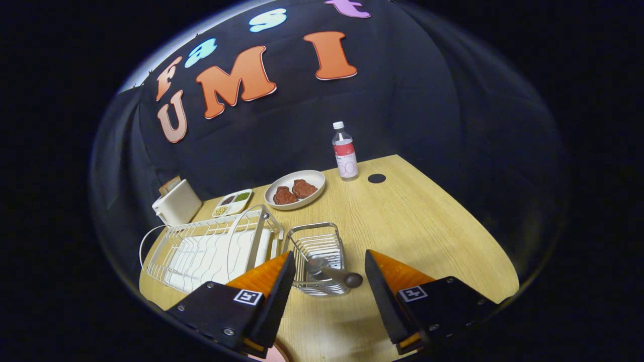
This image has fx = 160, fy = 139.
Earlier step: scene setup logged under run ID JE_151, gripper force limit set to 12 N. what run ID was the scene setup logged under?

The scene setup was logged under run ID JE_151.

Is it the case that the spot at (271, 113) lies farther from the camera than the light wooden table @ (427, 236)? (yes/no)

yes

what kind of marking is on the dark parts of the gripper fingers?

small square black-and-white tags

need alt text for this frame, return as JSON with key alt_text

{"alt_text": "Fisheye gripper view of a wooden table with a dish rack, wire basket, bowl of food and bottle in front of a dark curtain with large letters"}

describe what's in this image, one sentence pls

A fisheye view from a gripper over a light wooden table holding a white wire rack, a metal wire basket, a bowl of brown food, a toaster and a bottle, with colorful letters on a dark curtain behind.

